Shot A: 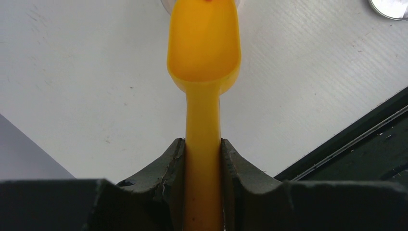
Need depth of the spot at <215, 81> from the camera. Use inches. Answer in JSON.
{"estimate_in": 5.7}
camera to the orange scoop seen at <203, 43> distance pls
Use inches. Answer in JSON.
{"estimate_in": 6.1}
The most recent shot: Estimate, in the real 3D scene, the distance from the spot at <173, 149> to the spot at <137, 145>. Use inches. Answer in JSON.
{"estimate_in": 11.9}
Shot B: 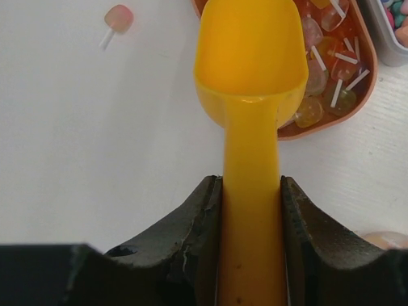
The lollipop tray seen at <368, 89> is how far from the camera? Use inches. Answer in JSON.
{"estimate_in": 8.5}
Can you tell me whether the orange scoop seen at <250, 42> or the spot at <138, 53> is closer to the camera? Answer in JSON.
{"estimate": "orange scoop seen at <250, 42>"}
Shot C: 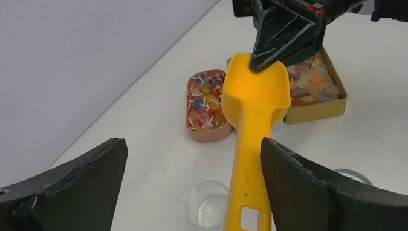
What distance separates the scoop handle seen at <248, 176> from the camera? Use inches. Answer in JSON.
{"estimate_in": 6.0}
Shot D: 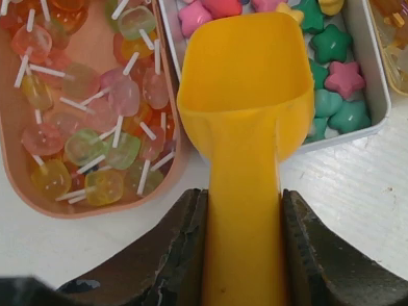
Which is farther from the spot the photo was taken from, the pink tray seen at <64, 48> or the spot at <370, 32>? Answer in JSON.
{"estimate": "pink tray seen at <64, 48>"}
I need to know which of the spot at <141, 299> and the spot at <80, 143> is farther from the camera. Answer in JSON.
{"estimate": "spot at <80, 143>"}
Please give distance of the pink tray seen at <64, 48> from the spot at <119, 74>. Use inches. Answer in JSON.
{"estimate_in": 1.8}
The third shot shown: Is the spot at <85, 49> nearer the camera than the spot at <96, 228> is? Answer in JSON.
{"estimate": false}
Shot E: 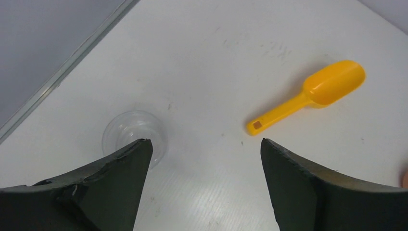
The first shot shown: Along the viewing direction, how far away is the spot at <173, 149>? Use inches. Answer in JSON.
{"estimate_in": 4.6}
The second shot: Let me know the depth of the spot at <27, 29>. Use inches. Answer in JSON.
{"estimate_in": 14.1}
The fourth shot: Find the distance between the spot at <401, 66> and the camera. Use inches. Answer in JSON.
{"estimate_in": 9.9}
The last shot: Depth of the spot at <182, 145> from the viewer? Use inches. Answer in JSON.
{"estimate_in": 13.2}
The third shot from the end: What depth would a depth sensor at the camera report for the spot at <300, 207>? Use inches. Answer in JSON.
{"estimate_in": 3.6}
